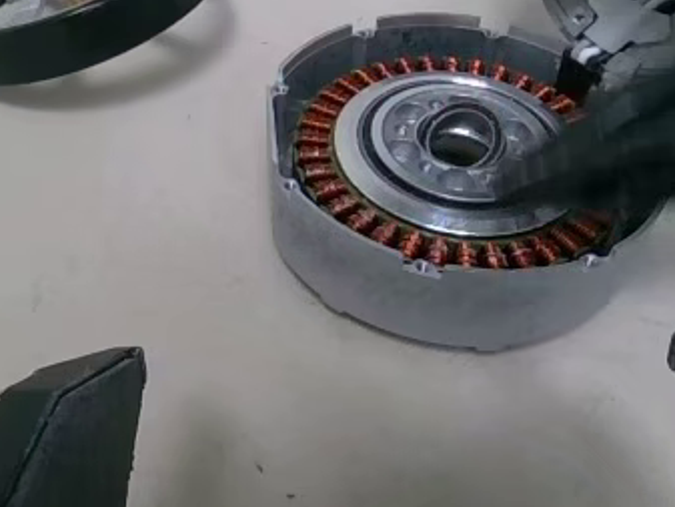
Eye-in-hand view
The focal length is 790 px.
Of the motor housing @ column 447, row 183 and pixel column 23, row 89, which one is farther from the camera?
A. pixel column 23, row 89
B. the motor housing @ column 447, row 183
A.
